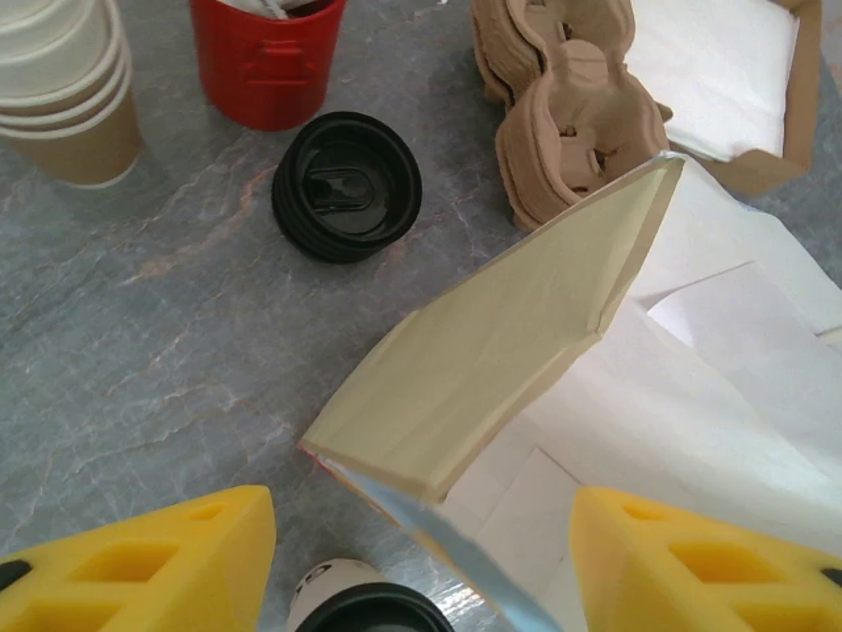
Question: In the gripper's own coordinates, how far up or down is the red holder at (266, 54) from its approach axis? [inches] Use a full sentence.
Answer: The gripper's vertical error to the red holder at (266, 54), expressed in its own frame, is 3.1 inches up.

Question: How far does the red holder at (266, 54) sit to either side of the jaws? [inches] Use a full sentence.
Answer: Laterally, the red holder at (266, 54) lies away from the gripper tips by 3.5 inches to the left.

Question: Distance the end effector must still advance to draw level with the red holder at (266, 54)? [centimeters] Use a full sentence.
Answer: To be level with the red holder at (266, 54), the gripper must still advance 25.4 centimeters.

